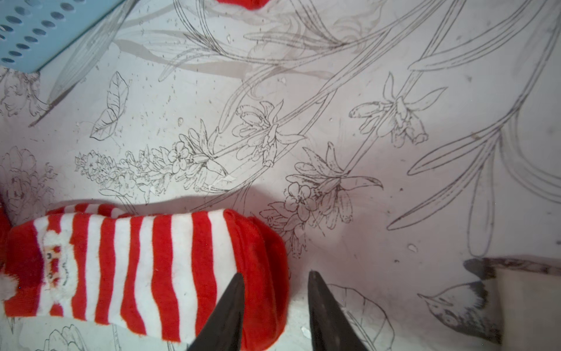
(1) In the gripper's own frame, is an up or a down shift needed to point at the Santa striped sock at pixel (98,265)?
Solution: down
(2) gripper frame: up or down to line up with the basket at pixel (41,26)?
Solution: up
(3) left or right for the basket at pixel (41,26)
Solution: left
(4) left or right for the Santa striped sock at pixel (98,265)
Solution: left
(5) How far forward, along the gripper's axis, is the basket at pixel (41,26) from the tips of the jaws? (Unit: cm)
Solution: 15.8 cm
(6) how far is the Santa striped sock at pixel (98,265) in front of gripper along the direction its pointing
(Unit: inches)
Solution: 1.7 in
